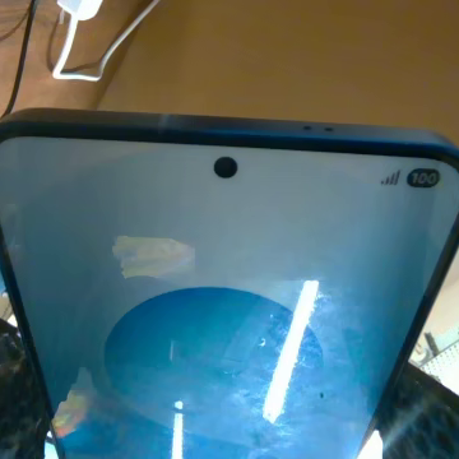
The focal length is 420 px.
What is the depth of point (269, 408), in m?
0.091
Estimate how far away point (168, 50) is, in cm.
80.9
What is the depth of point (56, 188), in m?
0.068
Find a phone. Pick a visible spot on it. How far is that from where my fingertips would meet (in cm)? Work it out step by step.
Where the fingertips would meet: at (215, 376), depth: about 9.5 cm
Phone: at (226, 247), depth: about 7.2 cm
Forward = object depth - fingertip depth = 7.2 - 9.5 = -2.3 cm
Right of the fingertips: about 0.2 cm
Down from the fingertips: about -3.1 cm
Straight-line distance = sqrt(forward^2 + right^2 + down^2) = sqrt((-2.3)^2 + 0.2^2 + (-3.1)^2) = 3.9 cm
